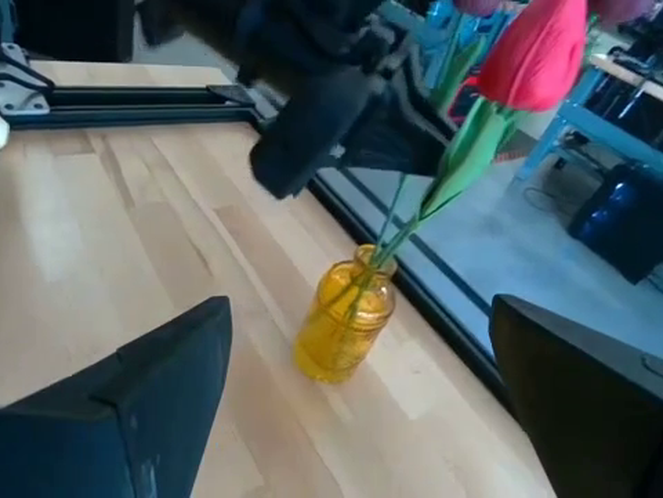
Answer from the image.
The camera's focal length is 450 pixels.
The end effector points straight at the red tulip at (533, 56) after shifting 7.9 cm right and 6.4 cm up.
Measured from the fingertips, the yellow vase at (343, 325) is 25.5 cm away.
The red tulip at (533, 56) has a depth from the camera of 18.0 cm.
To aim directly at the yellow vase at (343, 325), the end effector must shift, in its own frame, down.
